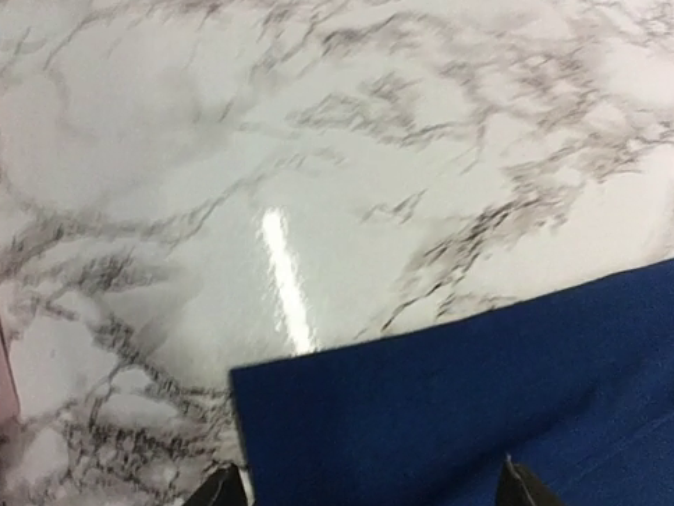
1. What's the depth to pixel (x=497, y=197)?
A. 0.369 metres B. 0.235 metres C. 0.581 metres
B
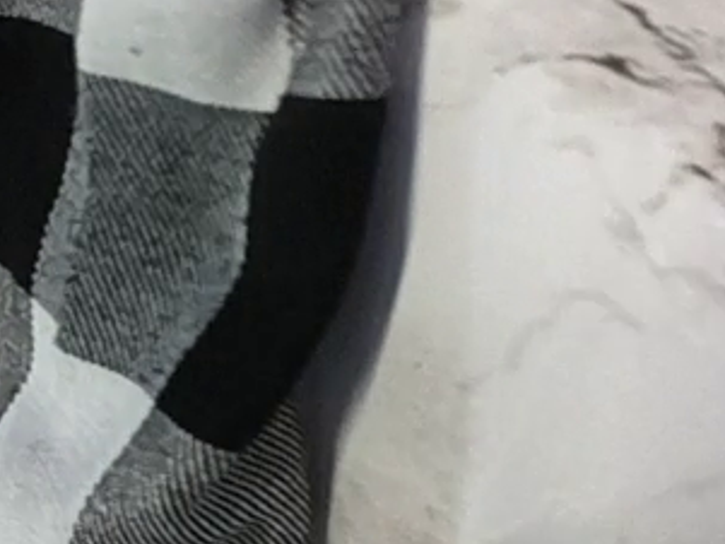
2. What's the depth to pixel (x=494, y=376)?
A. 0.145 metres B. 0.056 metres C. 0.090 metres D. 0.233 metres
C
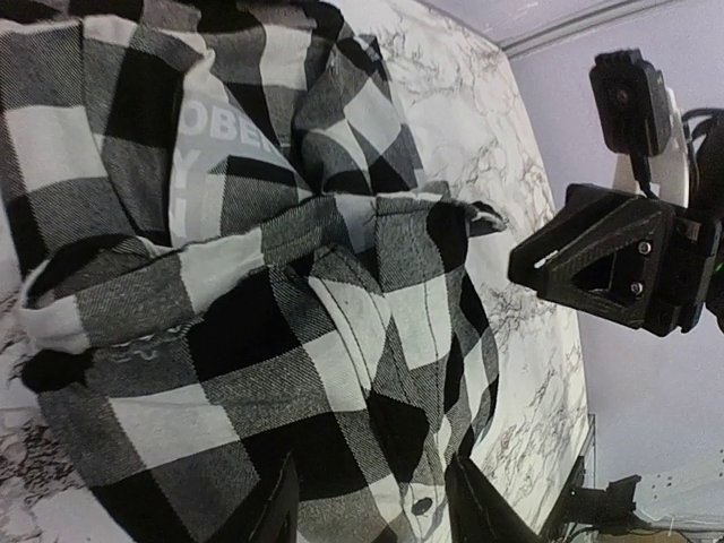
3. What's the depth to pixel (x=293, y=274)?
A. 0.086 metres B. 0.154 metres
B
